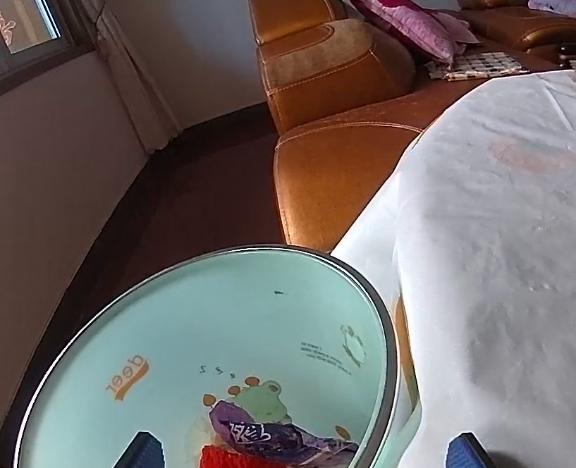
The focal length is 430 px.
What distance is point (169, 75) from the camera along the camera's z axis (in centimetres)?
249.9

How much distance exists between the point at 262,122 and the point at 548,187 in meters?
2.520

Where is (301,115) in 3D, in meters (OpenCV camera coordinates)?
(0.035, -0.332, 1.180)

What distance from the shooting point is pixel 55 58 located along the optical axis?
173.7 cm

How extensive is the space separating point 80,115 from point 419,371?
2111 mm

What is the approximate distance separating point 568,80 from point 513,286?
0.341m

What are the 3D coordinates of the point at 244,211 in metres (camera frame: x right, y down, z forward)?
(-0.177, -0.093, 1.774)

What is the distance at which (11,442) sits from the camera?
953 mm

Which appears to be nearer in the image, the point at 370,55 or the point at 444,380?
the point at 444,380

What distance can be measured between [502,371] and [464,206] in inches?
4.68

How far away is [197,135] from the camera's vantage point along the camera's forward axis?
104.98 inches

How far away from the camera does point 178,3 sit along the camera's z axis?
7.516ft

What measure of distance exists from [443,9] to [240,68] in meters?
1.243

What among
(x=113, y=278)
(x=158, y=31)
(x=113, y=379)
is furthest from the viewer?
(x=158, y=31)

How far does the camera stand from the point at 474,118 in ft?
1.083

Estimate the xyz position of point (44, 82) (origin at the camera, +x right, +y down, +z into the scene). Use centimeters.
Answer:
(-104.9, -71.6, 161.8)

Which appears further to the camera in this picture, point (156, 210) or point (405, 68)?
point (156, 210)

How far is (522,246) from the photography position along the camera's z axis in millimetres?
183

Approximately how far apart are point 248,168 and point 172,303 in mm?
1890

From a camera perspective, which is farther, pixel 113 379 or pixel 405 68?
pixel 405 68

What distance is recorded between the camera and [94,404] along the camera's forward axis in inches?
10.30

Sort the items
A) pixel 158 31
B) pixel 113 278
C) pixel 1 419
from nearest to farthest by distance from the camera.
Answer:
pixel 1 419 < pixel 113 278 < pixel 158 31

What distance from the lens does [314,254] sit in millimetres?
254
